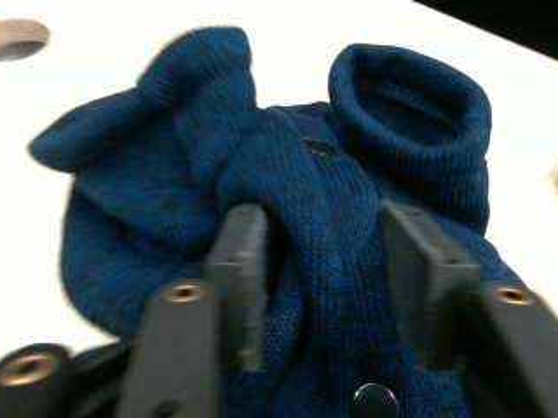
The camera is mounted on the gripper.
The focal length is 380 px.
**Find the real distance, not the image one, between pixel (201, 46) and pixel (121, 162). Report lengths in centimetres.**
It's about 5.5 centimetres.

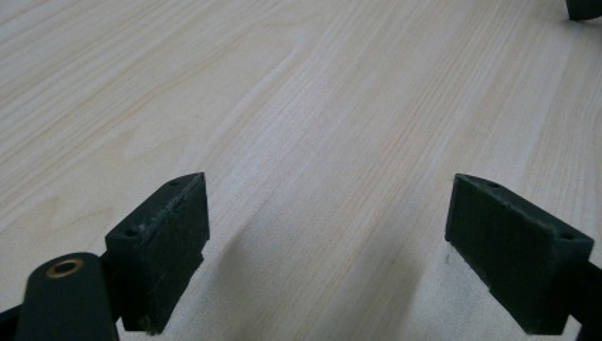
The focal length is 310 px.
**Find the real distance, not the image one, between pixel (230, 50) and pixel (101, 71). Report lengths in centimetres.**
It's about 6.5 centimetres.

